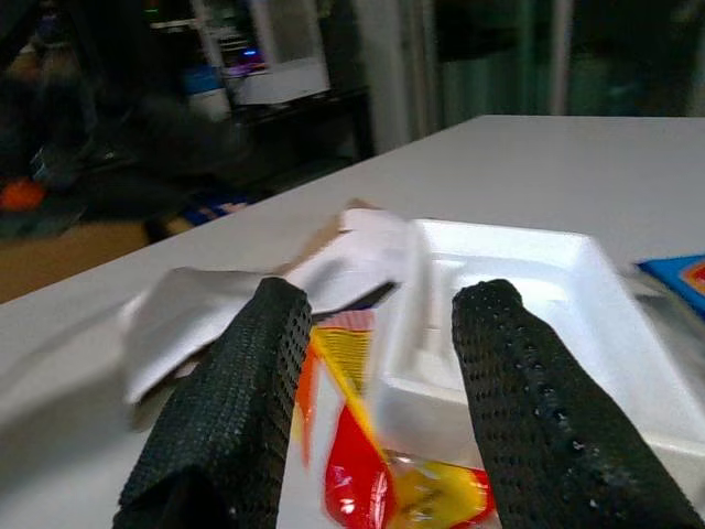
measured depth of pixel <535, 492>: 2.5 in
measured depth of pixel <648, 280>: 8.7 in
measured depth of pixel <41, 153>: 5.8 in
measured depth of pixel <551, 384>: 2.5 in
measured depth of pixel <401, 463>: 6.2 in
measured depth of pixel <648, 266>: 8.7 in
